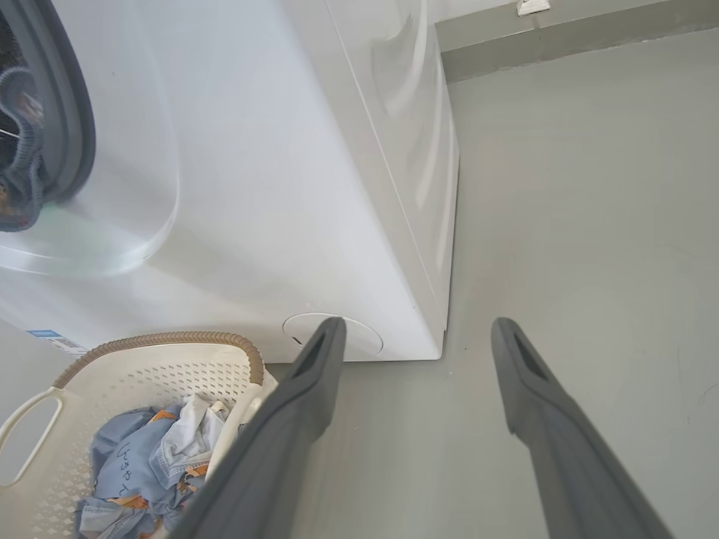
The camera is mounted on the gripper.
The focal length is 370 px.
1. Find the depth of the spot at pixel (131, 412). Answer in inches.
19.0 in
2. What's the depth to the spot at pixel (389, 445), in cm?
38.8 cm
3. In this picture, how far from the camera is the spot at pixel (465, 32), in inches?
31.5 in
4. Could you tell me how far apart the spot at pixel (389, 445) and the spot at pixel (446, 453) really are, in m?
0.061 m
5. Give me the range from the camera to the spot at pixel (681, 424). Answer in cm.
28.7 cm
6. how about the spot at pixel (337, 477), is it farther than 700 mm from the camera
No
